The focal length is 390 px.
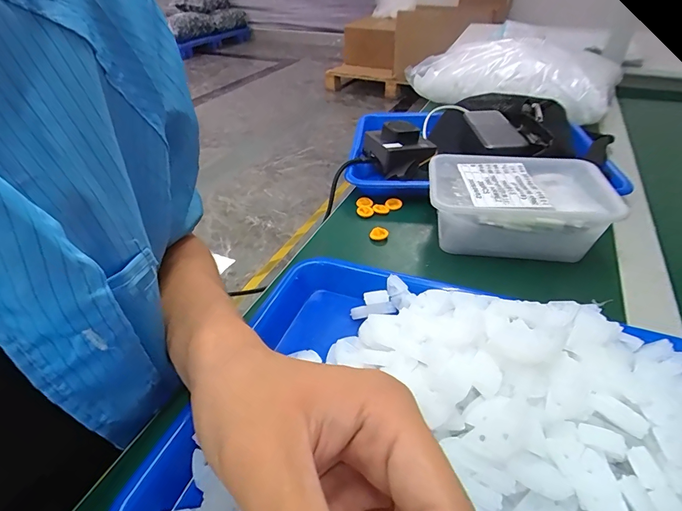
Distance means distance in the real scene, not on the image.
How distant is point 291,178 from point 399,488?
1.91 m

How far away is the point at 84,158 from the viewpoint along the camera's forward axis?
0.578ft

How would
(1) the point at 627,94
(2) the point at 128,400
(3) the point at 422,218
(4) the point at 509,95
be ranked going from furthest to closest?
(1) the point at 627,94 > (4) the point at 509,95 > (3) the point at 422,218 > (2) the point at 128,400

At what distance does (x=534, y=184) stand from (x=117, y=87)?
0.36 metres

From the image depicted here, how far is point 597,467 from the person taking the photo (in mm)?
190

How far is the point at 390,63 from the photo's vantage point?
8.340ft

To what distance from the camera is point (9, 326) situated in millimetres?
148

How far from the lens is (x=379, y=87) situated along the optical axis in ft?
8.88

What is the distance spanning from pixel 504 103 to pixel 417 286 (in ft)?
1.46

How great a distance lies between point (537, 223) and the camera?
1.163 feet

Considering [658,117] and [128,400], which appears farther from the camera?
[658,117]

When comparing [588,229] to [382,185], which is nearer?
[588,229]

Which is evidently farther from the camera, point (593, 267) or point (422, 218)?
point (422, 218)

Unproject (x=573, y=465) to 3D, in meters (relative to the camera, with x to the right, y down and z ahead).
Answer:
(0.115, 0.104, 0.193)

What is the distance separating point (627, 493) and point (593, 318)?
101 mm

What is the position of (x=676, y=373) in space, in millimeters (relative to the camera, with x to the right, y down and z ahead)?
(206, 73, 240)

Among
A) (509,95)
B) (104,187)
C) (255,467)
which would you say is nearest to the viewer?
(255,467)

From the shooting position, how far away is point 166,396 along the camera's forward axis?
27.4cm

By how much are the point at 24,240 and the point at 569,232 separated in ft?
1.27

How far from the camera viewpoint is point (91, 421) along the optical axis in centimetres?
21.5

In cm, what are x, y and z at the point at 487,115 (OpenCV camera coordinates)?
(21.2, -20.3, 56.4)

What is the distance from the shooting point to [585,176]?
391mm

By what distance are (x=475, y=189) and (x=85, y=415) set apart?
35.4 cm
